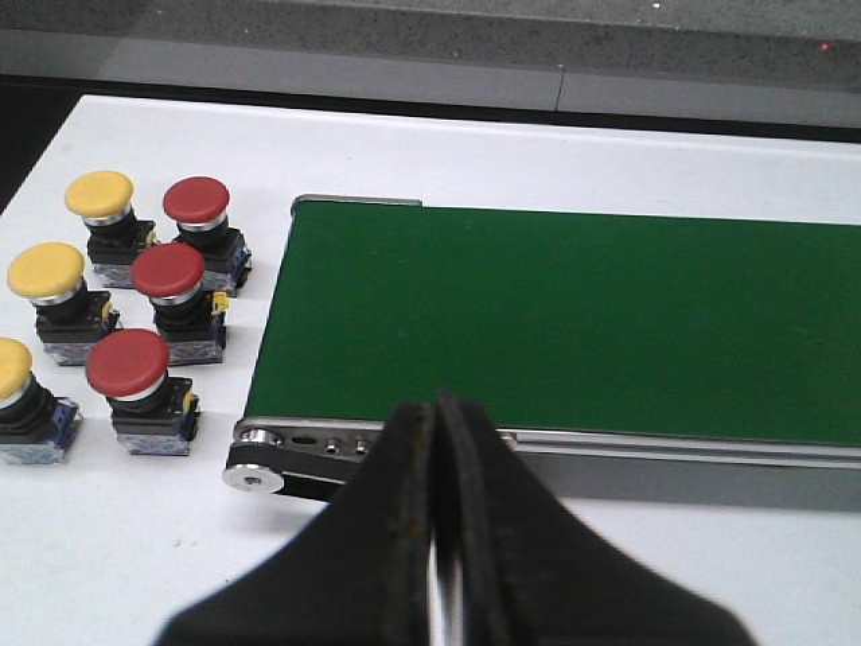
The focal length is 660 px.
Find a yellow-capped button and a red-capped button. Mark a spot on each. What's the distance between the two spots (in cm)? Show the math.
Yellow-capped button: pixel (16, 360), depth ≈ 31.6 cm
Red-capped button: pixel (127, 362), depth ≈ 31.6 cm
Difference across the image ≈ 5.2 cm
Depth difference = 31.6 - 31.6 = 0.0 cm
Total distance = √(difference across the image² + depth difference²) = √(5.2² + 0.0²) = 5.2 cm
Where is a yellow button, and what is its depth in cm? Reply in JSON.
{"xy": [100, 194], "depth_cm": 39.0}
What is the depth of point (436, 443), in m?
0.112
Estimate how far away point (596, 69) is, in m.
0.530
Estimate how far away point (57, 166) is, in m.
0.518
